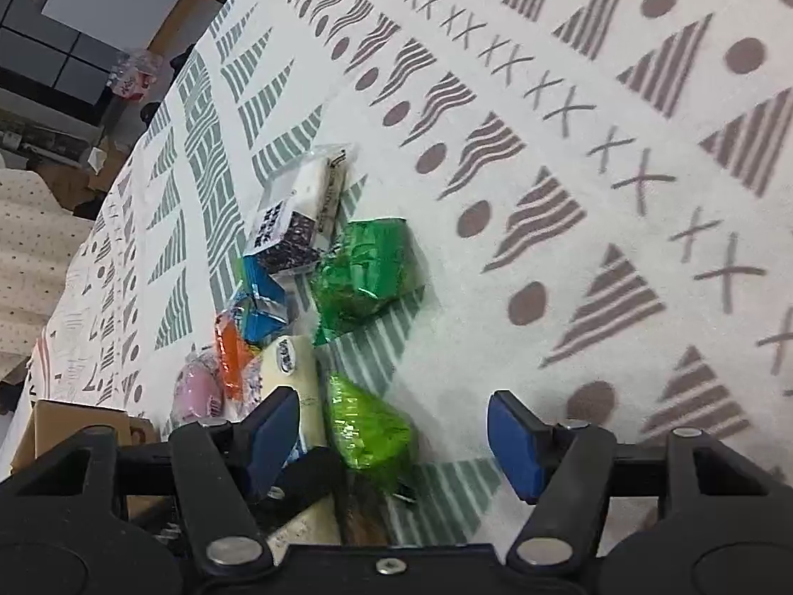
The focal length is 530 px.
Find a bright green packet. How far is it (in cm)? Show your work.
Pixel: (374, 436)
Endpoints: (329, 409), (409, 463)
Apparent size = sqrt((409 - 329)**2 + (463 - 409)**2) = 97 px
Real size ~ 3.8 cm
Distance from the camera = focal length * real size / apparent size = 530 * 3.8 / 97 = 20.8 cm
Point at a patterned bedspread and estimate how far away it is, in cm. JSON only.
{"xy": [629, 56], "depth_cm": 17.9}
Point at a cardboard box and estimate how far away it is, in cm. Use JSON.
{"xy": [51, 423], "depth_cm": 30.4}
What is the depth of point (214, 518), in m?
0.063
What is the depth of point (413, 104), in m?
0.270
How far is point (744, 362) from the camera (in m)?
0.126
